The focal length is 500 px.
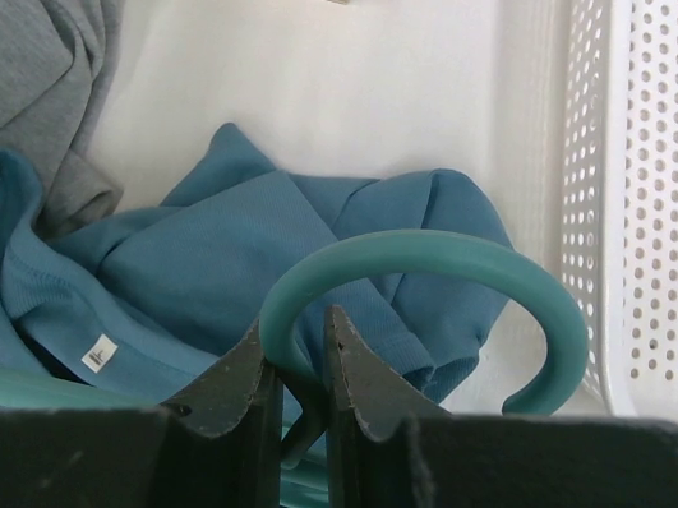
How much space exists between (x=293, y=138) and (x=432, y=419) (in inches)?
10.74

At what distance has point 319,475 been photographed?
0.125 metres

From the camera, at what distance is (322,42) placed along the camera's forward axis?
296 millimetres

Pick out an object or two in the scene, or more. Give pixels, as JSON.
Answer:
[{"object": "hanger", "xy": [421, 250]}]

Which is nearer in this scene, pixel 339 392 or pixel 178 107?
pixel 339 392

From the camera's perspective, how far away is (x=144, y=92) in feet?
0.941

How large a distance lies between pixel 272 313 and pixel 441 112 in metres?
0.243

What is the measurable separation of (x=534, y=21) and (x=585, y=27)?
0.045 m

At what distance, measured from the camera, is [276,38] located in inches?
11.56

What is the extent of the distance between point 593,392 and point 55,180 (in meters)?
0.304

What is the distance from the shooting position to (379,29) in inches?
11.77

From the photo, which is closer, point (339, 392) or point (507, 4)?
point (339, 392)

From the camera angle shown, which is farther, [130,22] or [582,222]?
[130,22]

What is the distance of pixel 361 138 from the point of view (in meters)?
0.296

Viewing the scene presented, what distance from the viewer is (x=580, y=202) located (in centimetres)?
26.2

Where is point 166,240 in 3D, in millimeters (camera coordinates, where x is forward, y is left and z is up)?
(242, 84, 7)

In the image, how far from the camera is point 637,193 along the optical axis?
1.013ft

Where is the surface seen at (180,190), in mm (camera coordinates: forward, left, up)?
(269, 86, 34)
